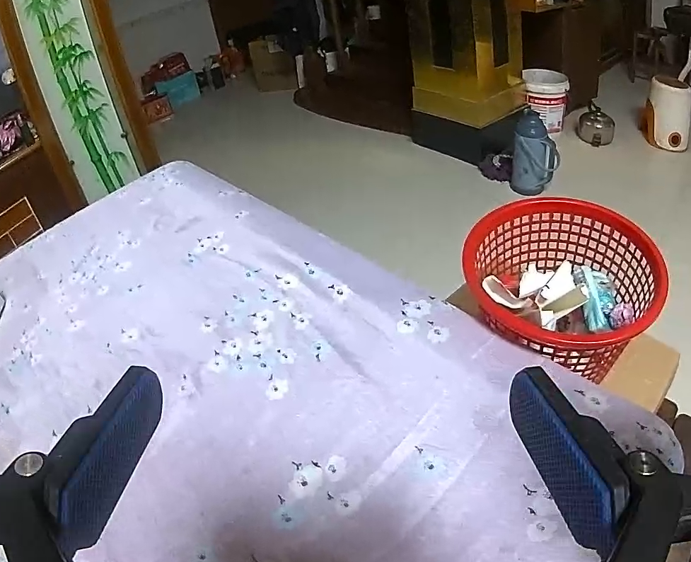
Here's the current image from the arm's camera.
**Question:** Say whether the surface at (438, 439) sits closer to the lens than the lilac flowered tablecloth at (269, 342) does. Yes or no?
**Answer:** Yes.

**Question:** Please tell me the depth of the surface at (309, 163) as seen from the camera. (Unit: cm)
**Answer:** 236.8

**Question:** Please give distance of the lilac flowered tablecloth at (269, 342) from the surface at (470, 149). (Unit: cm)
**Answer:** 193.8

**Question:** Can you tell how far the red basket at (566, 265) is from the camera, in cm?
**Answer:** 32.7

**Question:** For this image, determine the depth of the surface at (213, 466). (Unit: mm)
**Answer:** 306

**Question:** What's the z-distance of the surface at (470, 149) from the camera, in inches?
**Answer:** 81.0

